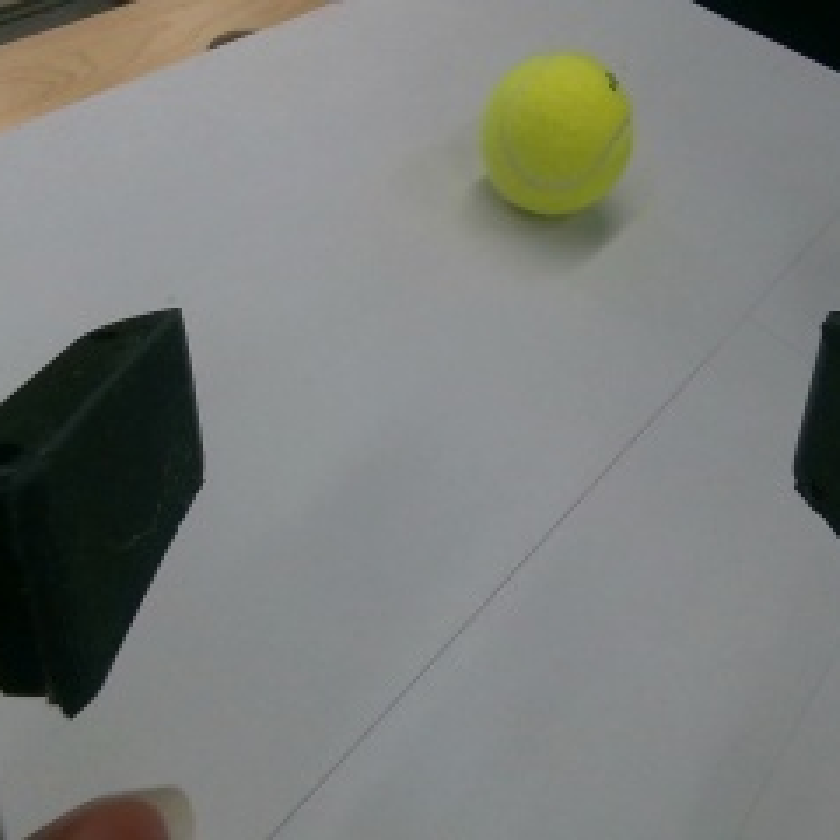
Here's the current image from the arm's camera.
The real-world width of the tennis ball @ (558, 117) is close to 6 centimeters.
